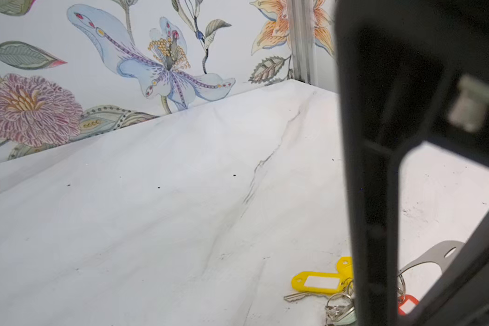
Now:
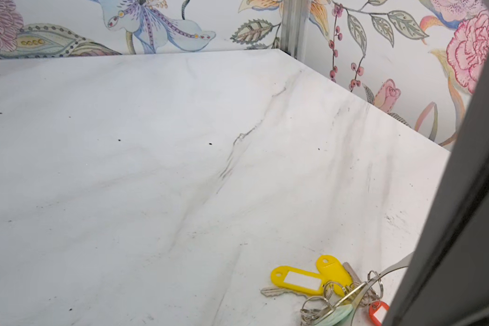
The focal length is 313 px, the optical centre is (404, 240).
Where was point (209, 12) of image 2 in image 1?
[226, 62]
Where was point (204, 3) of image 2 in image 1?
[220, 55]
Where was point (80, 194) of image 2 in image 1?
[129, 238]
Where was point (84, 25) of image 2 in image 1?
[127, 100]
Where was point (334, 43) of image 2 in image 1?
hidden
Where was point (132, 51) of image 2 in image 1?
[168, 112]
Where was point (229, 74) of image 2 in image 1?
[249, 112]
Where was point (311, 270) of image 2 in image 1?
[330, 272]
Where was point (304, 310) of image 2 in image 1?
[328, 308]
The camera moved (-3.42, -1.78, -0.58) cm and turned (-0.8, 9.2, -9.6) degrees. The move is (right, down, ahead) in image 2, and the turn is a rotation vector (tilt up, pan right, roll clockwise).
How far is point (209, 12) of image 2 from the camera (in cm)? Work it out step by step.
Same point in image 1: (226, 62)
Lens distortion: small, but non-square pixels can throw off triangulation
Estimated depth ≈ 53.3 cm
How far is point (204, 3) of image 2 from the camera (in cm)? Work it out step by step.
Same point in image 1: (220, 55)
Lens distortion: small, but non-square pixels can throw off triangulation
Estimated depth ≈ 52.1 cm
